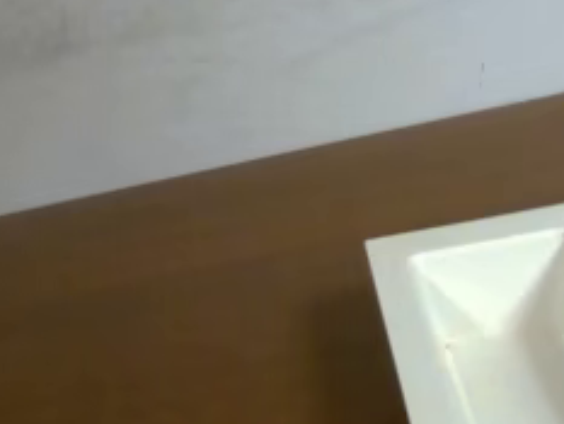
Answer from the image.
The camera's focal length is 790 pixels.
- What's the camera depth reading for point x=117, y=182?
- about 614 millimetres
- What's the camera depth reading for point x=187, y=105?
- about 589 millimetres
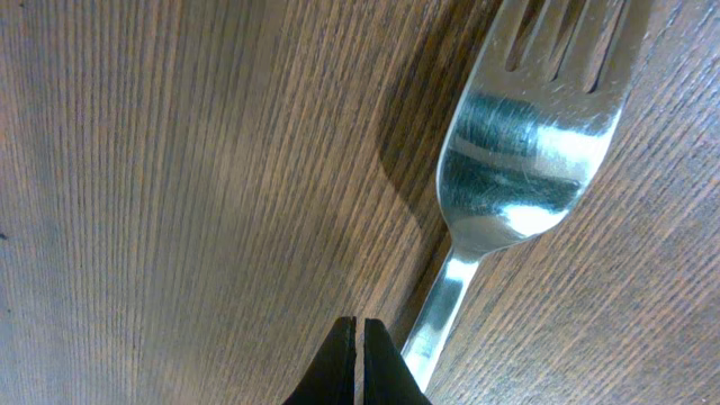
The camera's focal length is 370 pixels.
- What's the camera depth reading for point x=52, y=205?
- about 129 millimetres
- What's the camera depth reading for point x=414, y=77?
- about 82 millimetres
